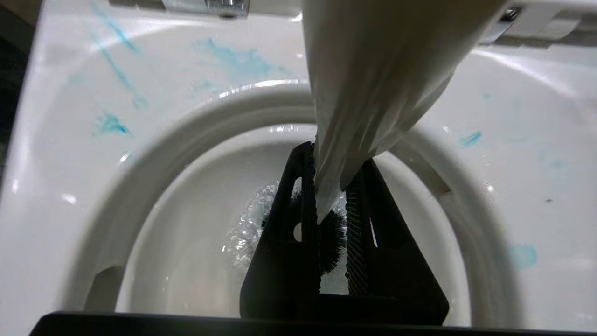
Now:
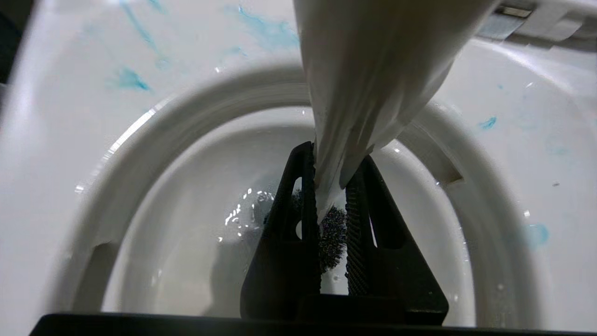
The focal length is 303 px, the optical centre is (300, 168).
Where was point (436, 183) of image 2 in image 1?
[430, 193]
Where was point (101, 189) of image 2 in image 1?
[94, 227]
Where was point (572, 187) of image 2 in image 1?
[568, 200]
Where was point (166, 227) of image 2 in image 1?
[168, 244]
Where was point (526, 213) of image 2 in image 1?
[514, 230]
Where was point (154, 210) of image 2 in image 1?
[155, 232]
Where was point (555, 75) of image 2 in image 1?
[552, 76]
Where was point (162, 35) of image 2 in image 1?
[138, 76]
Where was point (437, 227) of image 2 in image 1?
[432, 236]
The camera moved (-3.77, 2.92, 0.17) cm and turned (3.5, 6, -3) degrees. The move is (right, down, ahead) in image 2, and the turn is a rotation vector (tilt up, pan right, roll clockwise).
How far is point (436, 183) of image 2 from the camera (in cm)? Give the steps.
Match in image 1: (430, 193)
Lens distortion: small
Corrected for the turn = (430, 193) rotated by (-3.5, -6, 3) degrees = (393, 216)
Shift in x = 393 - 436 = -43 px
Pixels from centre = 393 - 300 = 93 px
Depth = (focal length × move right - pixels from centre × move ahead) / shift = (303 × (-3.77) - 93 × 0.17) / (-43) = (-1142.31 - 15.81) / (-43) = -1158.12 / (-43) = 26.9 cm
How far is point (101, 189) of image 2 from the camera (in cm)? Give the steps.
Match in image 1: (94, 227)
Lens distortion: small
Corrected for the turn = (94, 227) rotated by (-3.5, -6, 3) degrees = (37, 239)
Shift in x = 37 - 101 = -64 px
Pixels from centre = 37 - 300 = -263 px
Depth = (focal length × move right - pixels from centre × move ahead) / shift = (303 × (-3.77) - (-263) × 0.17) / (-64) = (-1142.31 - (-44.71)) / (-64) = -1097.6 / (-64) = 17.1 cm
